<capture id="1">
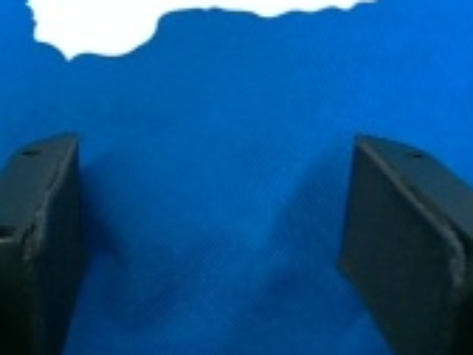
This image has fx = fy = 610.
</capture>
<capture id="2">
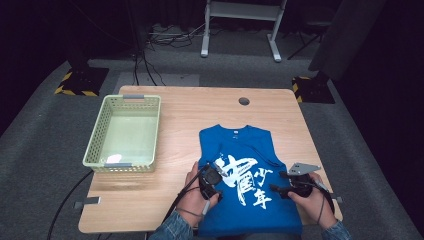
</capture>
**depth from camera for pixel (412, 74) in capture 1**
It's 10.7 cm away.

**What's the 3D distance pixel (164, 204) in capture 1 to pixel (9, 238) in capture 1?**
Looks like 3.4 cm.

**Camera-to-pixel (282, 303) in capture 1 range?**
Its depth is about 9.7 cm.

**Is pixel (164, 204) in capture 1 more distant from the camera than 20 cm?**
no

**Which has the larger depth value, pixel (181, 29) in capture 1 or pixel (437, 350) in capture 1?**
Pixel (181, 29) in capture 1 is further away.

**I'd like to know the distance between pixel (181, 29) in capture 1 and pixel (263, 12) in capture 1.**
Somewhere around 1.4 cm.

